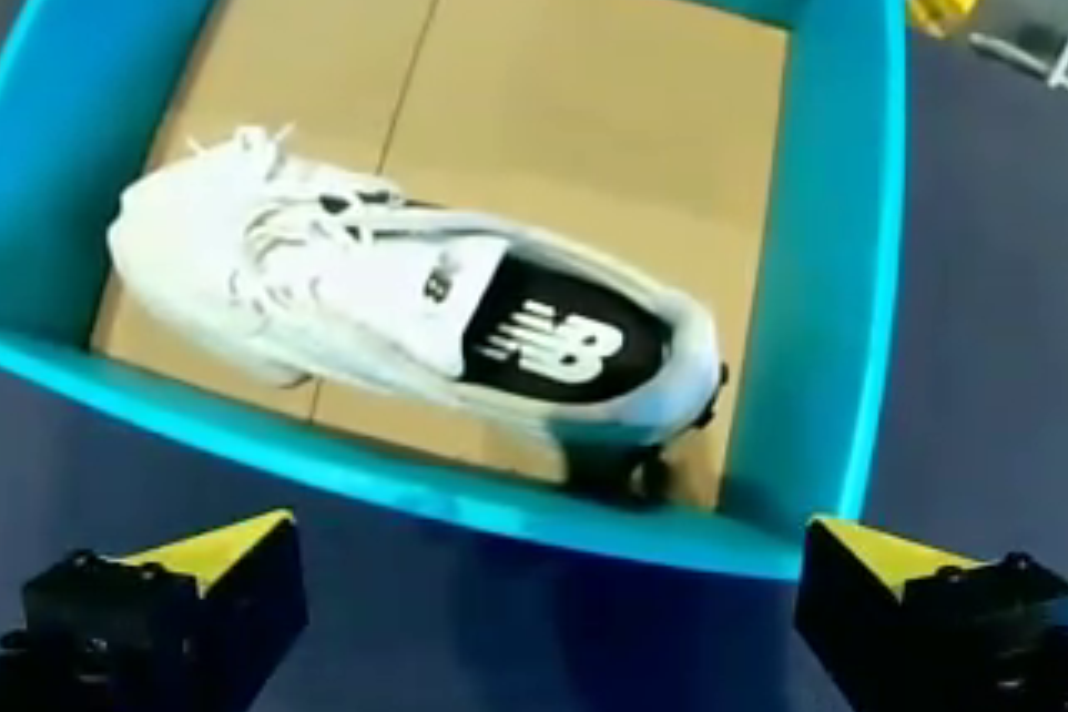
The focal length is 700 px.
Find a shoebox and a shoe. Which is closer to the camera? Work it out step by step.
Shoebox: at (633, 11), depth ≈ 39.2 cm
Shoe: at (294, 267), depth ≈ 25.9 cm
Depths: 25.9 < 39.2
Answer: shoe
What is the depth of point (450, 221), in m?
0.256
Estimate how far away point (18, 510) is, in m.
0.313
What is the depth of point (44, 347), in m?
0.256
